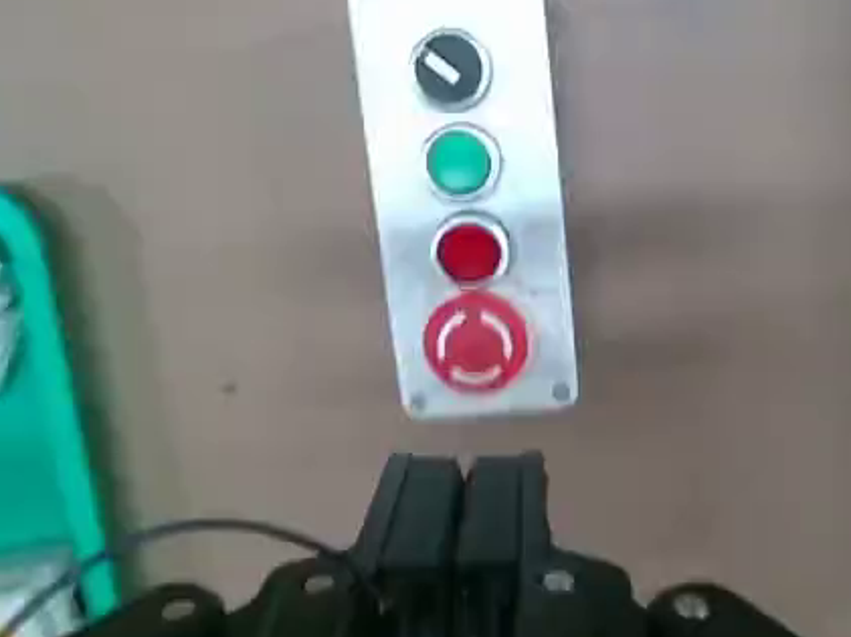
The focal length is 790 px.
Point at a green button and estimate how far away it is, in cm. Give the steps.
Position in the image: (457, 160)
Opposite edges: (459, 128), (459, 195)
Size in the image = 195 - 128 = 67 px
Actual size ~ 2.4 cm
Depth = focal length * actual size / size in the image = 790 * 2.4 / 67 = 28.3 cm
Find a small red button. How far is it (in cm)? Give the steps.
Position in the image: (471, 243)
Opposite edges: (435, 250), (504, 250)
Size in the image = 504 - 435 = 69 px
Actual size ~ 2.5 cm
Depth = focal length * actual size / size in the image = 790 * 2.5 / 69 = 28.6 cm
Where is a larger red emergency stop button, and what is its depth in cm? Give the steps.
Position in the image: (476, 334)
Opposite edges: (423, 341), (528, 341)
Size in the image = 528 - 423 = 105 px
Actual size ~ 3.9 cm
Depth = focal length * actual size / size in the image = 790 * 3.9 / 105 = 29.3 cm
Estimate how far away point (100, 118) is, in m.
0.366
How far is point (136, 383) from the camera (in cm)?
39.3
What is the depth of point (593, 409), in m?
0.381
